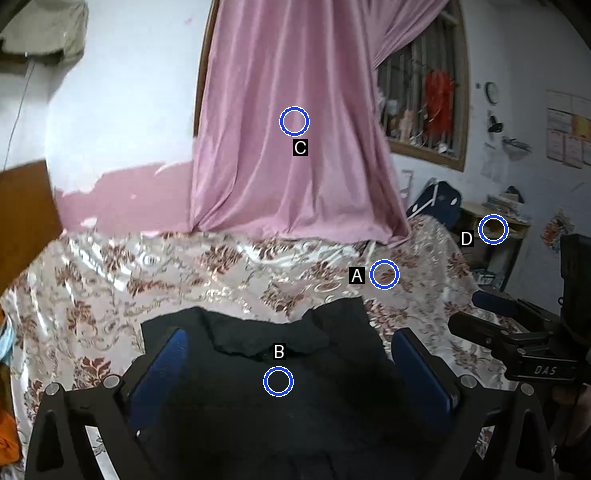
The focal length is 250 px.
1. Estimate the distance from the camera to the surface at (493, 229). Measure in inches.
Roughly 52.3 in.
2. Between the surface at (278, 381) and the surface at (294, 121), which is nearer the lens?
It's the surface at (278, 381).
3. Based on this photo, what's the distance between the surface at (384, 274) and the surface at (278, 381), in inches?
Estimated: 24.2 in.
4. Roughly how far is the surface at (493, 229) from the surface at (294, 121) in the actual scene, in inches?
Straight line: 59.0 in.
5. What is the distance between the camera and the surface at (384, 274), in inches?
Close to 33.6 in.
